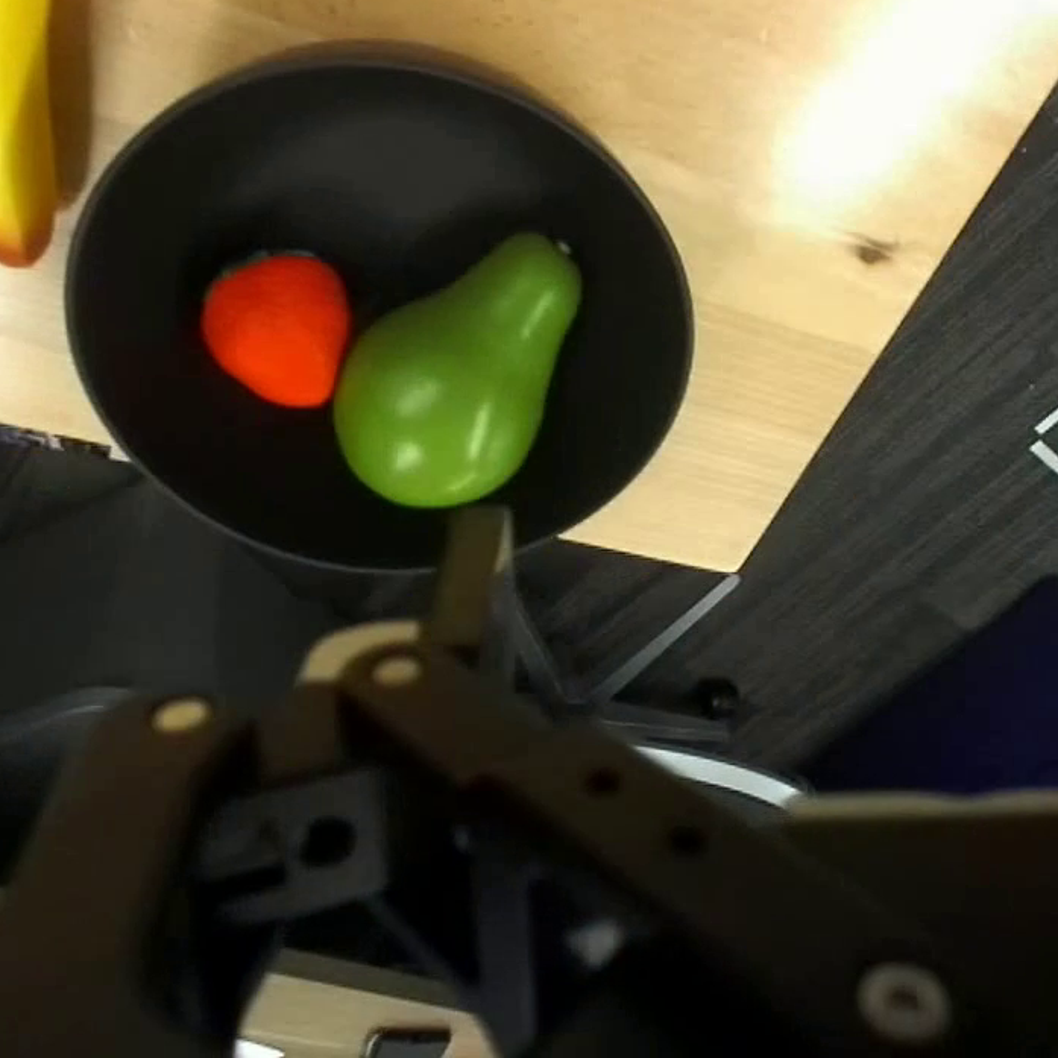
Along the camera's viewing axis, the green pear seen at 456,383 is 14 in out.
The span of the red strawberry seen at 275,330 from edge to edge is 2 in.
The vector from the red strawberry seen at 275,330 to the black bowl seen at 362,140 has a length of 3 in.
